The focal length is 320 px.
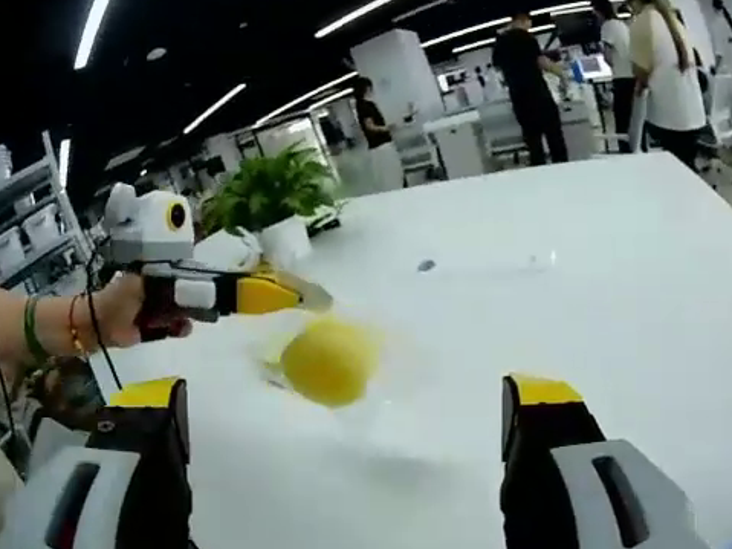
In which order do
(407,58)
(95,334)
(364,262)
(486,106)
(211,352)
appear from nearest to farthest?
(95,334)
(211,352)
(364,262)
(486,106)
(407,58)

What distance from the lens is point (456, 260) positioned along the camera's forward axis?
0.606 meters

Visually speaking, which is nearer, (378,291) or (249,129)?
(378,291)

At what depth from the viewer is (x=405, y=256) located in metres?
0.702

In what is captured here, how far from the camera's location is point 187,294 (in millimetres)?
216

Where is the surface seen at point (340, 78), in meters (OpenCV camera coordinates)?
(-0.413, -3.385, 4.861)

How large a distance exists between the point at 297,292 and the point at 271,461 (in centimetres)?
23.7

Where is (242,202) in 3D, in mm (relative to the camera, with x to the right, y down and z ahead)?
(-328, -187, 796)

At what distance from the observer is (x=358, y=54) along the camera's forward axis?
4.807 metres

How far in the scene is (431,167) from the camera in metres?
3.302

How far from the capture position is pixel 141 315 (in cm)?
24.0

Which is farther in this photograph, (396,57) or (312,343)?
(396,57)

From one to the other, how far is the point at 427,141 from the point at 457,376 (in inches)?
127.59

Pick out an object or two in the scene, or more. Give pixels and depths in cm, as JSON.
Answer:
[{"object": "yellow block", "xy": [329, 361], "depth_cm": 23.7}, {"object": "table", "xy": [587, 294], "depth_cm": 37.8}]

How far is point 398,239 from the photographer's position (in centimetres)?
79.8

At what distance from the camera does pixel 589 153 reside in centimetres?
231.5

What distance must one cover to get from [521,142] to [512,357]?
3.067 metres

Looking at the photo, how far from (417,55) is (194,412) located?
20.195 ft
